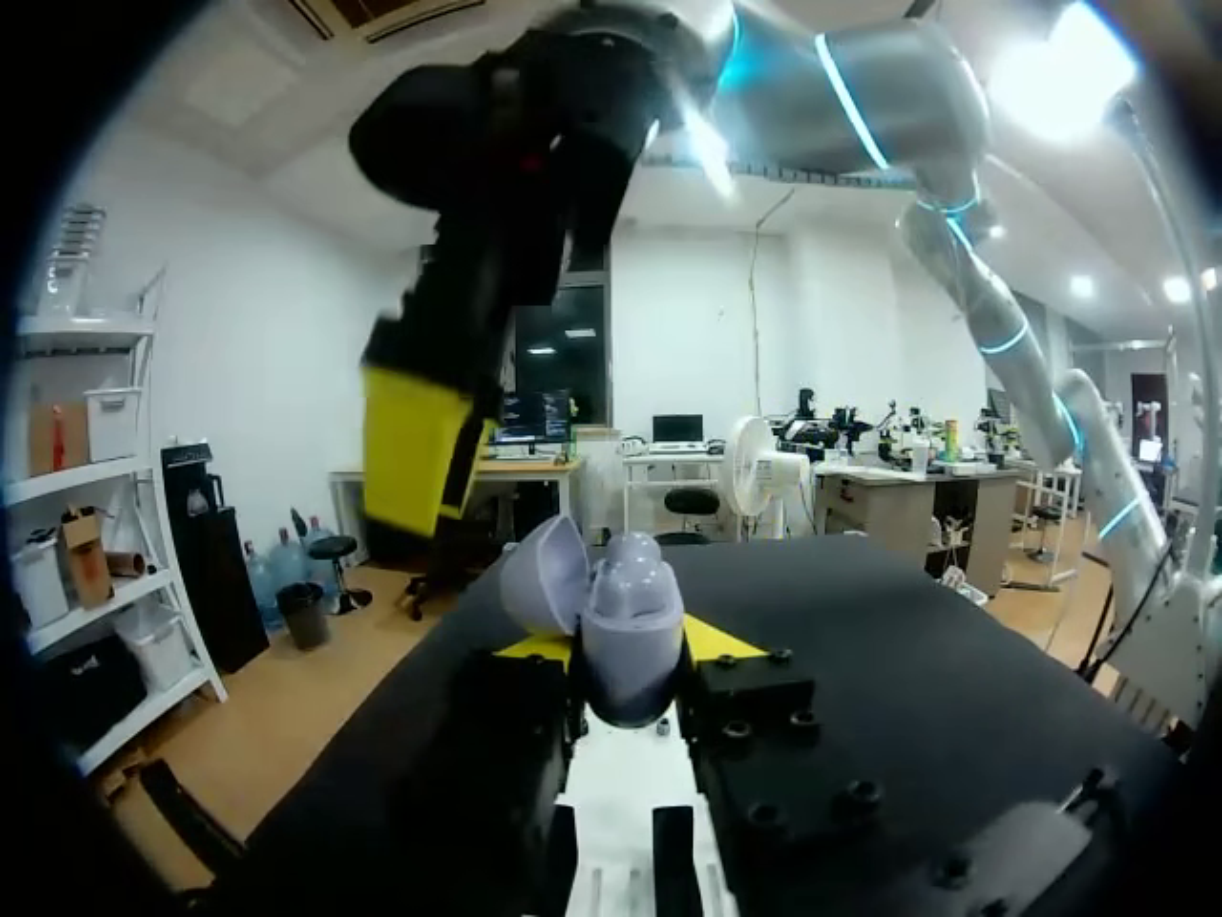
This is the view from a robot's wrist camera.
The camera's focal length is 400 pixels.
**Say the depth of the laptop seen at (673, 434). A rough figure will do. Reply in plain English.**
Estimated at 2.57 m.

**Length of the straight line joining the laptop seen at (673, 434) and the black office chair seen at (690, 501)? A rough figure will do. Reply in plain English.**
approx 0.65 m

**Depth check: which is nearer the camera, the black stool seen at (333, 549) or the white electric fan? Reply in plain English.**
It's the white electric fan.

